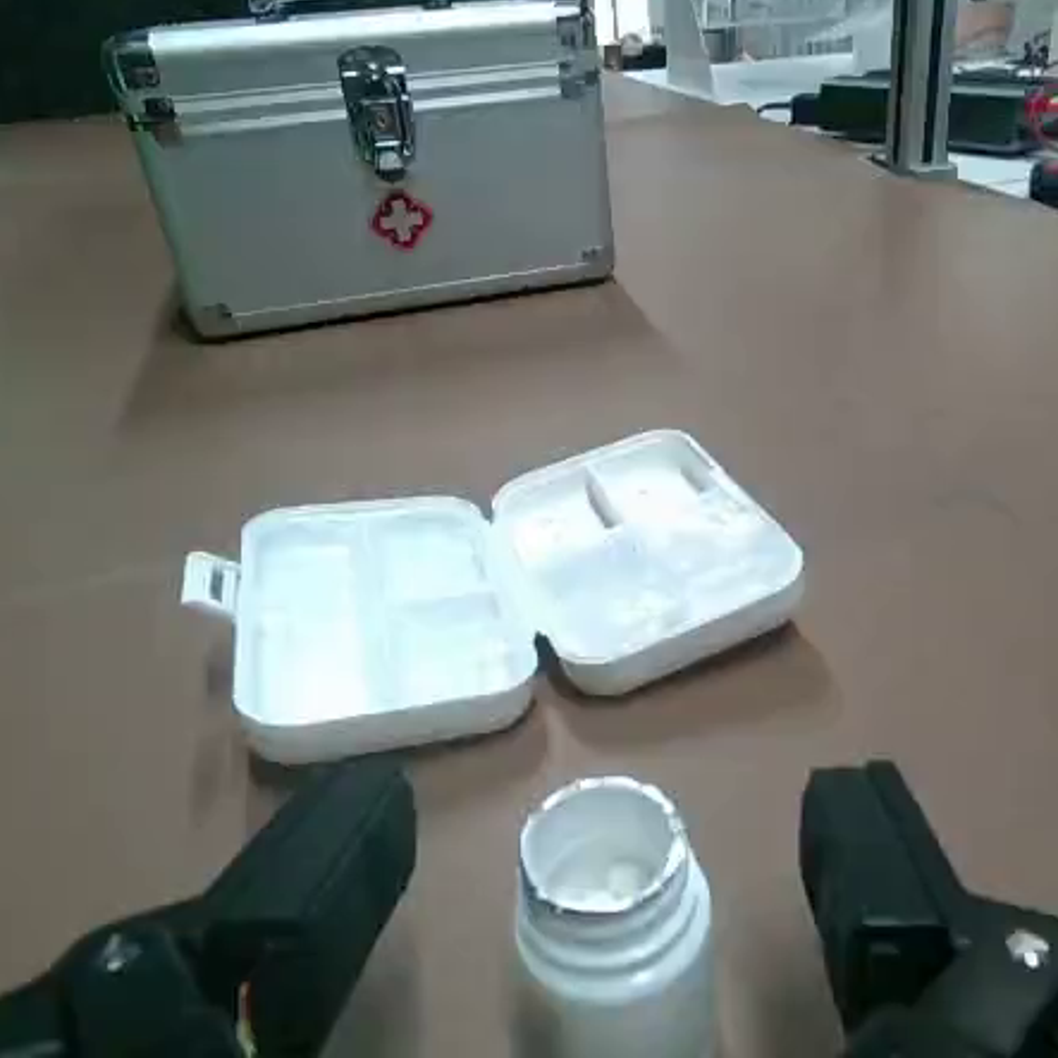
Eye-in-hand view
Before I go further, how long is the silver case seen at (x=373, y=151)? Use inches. 9.5
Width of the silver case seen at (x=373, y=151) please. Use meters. 0.153
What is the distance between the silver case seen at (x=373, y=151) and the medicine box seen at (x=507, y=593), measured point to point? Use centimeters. 32.3
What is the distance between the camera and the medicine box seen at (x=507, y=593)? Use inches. 10.8
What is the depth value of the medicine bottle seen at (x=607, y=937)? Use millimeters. 136
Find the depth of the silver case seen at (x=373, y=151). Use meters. 0.491
